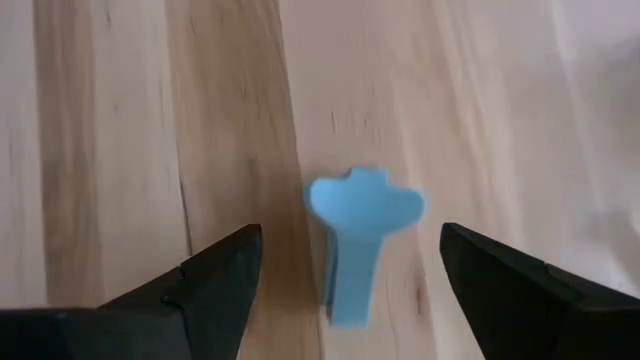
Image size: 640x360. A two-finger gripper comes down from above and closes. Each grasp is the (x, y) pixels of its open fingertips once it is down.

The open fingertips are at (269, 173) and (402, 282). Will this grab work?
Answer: Yes

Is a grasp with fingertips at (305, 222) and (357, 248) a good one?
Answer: No

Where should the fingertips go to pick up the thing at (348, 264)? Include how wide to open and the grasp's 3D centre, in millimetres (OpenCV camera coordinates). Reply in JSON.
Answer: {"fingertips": [[264, 197], [396, 271]], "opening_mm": 57, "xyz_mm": [2, 20, 120]}

